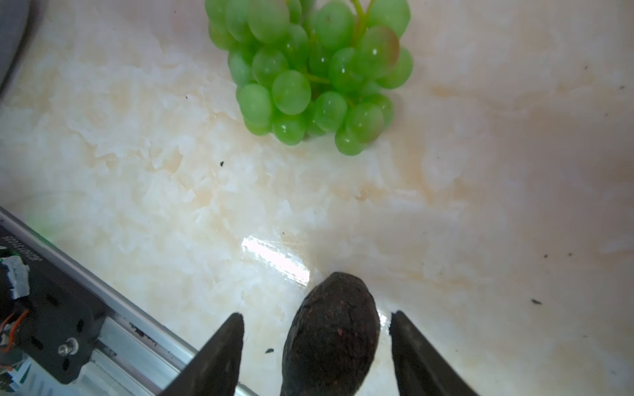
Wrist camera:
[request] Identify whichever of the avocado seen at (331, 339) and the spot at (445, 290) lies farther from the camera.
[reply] The spot at (445, 290)
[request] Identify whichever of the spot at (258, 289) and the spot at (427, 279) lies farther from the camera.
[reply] The spot at (258, 289)
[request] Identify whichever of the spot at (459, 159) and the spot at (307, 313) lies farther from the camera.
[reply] The spot at (459, 159)
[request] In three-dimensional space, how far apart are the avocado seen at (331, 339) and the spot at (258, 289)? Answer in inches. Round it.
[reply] 3 inches
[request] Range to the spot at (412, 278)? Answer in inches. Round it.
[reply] 6 inches
